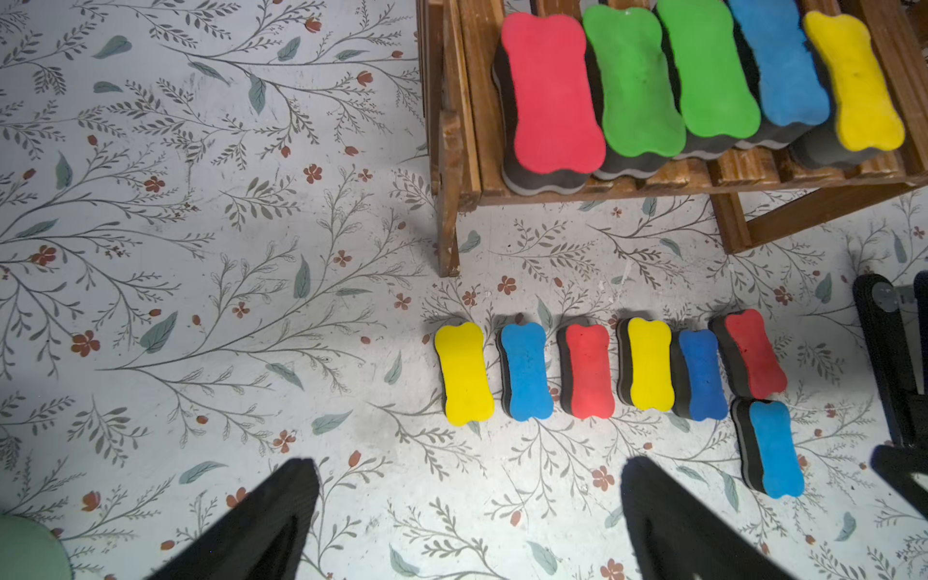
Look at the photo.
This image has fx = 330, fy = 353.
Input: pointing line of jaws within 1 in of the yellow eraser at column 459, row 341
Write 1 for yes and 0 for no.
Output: 0
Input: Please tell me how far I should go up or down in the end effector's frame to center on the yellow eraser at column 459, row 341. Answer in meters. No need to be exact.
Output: 0.06 down
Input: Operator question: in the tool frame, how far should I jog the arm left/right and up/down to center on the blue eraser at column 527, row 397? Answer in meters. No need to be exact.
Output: 0.05 right and 0.10 down
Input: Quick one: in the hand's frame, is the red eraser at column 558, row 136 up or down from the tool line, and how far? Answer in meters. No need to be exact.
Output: 0.08 up
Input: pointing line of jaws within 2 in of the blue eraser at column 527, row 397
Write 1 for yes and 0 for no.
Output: 0
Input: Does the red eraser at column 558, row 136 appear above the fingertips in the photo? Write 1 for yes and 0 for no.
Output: 1
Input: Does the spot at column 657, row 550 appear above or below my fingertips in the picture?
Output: below
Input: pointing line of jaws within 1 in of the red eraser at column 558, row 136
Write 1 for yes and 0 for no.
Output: 0
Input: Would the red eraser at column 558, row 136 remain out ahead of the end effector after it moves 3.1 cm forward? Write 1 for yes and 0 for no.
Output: 1
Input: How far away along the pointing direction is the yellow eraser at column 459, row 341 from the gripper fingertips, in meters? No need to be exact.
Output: 0.15
